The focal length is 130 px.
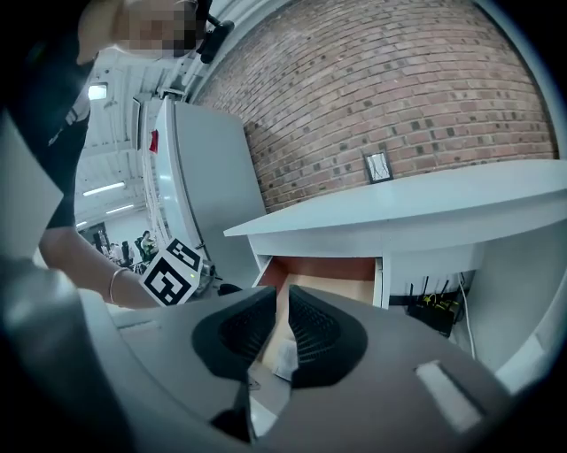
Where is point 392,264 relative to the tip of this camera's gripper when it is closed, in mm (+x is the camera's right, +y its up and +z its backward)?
(185, -13, -71)

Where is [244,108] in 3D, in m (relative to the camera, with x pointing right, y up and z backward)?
(-0.309, 0.931, -0.860)

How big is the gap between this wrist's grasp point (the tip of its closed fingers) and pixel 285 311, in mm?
311

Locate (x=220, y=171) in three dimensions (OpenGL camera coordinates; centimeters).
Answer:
(-36.1, 30.0, -69.5)

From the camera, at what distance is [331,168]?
68.0 cm

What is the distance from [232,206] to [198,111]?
625mm

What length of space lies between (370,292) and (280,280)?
0.266 metres

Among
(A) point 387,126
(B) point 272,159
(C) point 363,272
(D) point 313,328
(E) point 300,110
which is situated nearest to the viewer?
(D) point 313,328

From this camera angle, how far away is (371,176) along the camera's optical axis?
55.4 cm

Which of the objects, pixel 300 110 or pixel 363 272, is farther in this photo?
pixel 300 110

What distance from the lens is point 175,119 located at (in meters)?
0.477

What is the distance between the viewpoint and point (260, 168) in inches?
37.59

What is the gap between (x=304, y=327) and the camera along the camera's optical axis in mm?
81

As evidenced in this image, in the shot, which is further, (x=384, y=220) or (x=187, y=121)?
(x=187, y=121)

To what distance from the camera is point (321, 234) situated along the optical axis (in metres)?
0.231

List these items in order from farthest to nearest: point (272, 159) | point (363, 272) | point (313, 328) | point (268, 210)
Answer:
1. point (268, 210)
2. point (272, 159)
3. point (363, 272)
4. point (313, 328)

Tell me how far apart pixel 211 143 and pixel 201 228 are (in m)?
0.492

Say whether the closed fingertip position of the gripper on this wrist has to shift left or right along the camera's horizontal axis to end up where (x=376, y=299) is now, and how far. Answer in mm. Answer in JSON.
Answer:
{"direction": "right", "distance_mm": 154}

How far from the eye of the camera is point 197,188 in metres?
0.583

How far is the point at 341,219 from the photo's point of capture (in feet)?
0.477

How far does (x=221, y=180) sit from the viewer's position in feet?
2.297

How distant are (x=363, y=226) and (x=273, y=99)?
1023 millimetres

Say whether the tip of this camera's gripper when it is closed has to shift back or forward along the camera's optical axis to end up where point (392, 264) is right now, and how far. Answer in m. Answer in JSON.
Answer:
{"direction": "forward", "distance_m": 0.071}

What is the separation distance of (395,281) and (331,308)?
0.212m

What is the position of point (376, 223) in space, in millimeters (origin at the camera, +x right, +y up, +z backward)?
(136, 0, -171)

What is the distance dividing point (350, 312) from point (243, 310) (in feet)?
0.199
